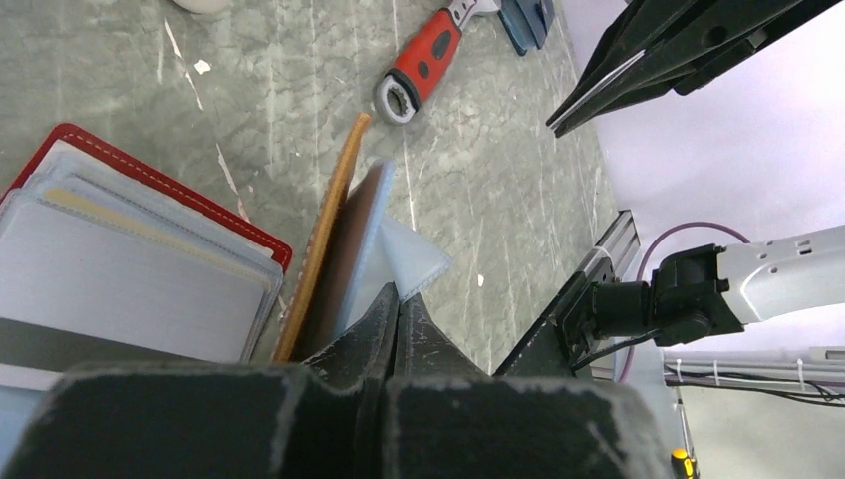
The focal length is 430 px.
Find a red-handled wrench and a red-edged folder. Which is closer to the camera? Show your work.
Red-handled wrench: pixel (406, 87), depth: about 29.8 cm
Red-edged folder: pixel (66, 132), depth: about 15.3 cm
Depths: 15.3 < 29.8
Closer: red-edged folder
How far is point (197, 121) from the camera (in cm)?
19.7
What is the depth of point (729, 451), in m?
0.908
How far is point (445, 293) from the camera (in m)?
0.318
